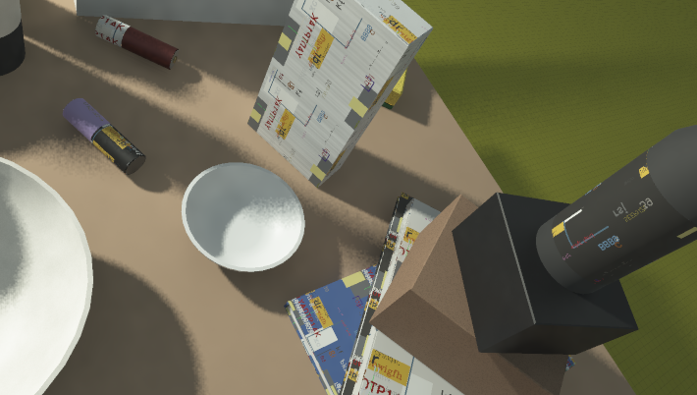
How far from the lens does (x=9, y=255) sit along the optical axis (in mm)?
348

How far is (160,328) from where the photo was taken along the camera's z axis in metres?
0.37

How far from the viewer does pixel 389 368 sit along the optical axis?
0.39 m

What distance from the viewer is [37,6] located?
1.553ft

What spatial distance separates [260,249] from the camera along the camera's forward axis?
1.410ft

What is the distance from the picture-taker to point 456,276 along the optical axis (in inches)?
14.44

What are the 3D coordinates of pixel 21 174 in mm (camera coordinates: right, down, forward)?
(-208, -15, 335)

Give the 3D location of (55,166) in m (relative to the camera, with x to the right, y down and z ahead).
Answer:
(-0.224, -0.024, 0.402)

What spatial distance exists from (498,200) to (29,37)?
0.41 meters

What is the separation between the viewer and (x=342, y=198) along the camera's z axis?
0.49 meters

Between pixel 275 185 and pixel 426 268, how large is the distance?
154 mm

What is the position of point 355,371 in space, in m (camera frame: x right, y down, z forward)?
(0.005, 0.128, 0.390)

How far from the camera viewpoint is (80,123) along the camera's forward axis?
16.19 inches

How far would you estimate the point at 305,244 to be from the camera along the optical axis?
17.85 inches

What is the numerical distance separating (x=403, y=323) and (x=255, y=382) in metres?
0.11

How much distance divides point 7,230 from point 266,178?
188 mm
